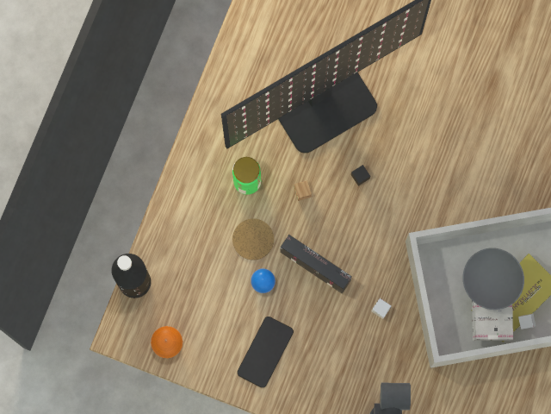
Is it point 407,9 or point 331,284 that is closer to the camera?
point 407,9

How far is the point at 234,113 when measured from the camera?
3.965m

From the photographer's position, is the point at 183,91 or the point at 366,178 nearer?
the point at 366,178

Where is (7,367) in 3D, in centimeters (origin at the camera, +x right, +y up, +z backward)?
(-74.6, -44.7, -517.8)

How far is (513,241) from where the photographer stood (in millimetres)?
4346

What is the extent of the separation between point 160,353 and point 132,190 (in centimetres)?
109.8

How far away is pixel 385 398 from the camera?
12.670ft

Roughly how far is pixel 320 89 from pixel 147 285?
597 mm

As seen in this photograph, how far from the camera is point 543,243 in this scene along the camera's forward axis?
14.256ft

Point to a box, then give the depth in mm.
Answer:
[315, 264], 4258 mm

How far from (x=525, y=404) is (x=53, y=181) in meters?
1.275

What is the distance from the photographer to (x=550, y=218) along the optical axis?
4.318 meters

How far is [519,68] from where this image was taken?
4424 millimetres

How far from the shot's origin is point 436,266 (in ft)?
14.226

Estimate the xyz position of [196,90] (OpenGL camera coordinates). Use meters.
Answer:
(-0.187, 0.277, -4.416)

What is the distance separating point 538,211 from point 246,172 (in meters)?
0.671

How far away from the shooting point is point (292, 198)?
4.368 m

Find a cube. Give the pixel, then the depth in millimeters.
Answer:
[527,321], 4251 millimeters

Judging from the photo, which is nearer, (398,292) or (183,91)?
(398,292)
